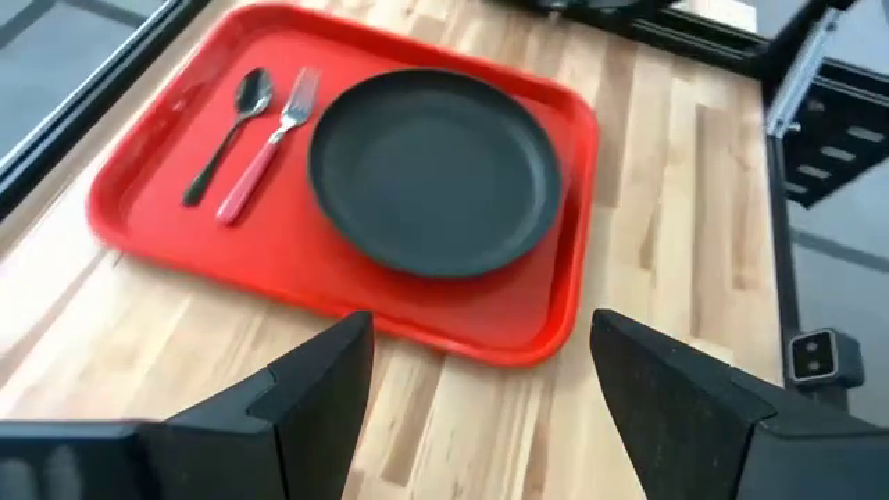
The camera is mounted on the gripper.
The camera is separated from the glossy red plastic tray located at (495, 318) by 16.6 inches.
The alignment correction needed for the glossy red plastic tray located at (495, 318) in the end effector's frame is 1.3 inches right and 5.7 inches down.
